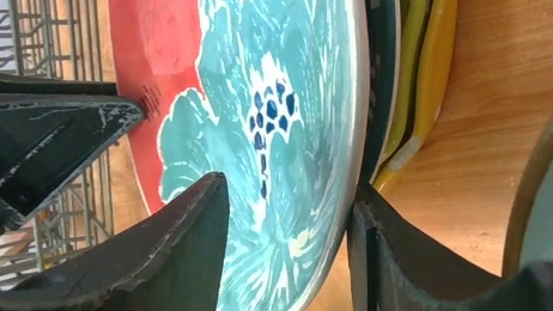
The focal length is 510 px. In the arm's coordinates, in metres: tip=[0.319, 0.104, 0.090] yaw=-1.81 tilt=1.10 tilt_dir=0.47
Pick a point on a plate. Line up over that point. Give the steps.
Plate: at (237, 4)
Where the gripper would land: (316, 179)
Gap right in the image ≈ -0.054 m
Gap up in the image ≈ 0.057 m
Image right, in the arm's axes = (cos(yaw), sin(yaw)) = (cos(-1.81), sin(-1.81)) = (-0.237, -0.972)
Image up, in the arm's axes = (-sin(yaw), cos(yaw)) = (0.972, -0.237)
Move = gap right · image right + gap up · image up = -0.054 · (-0.237, -0.972) + 0.057 · (0.972, -0.237) = (0.068, 0.039) m
Goal = tip + move = (0.319, 0.104) + (0.068, 0.039) = (0.387, 0.143) m
Distance to move = √(0.068² + 0.039²) = 0.078 m
Already lined up (within 0.02 m)? 0.078 ≥ 0.02, so no
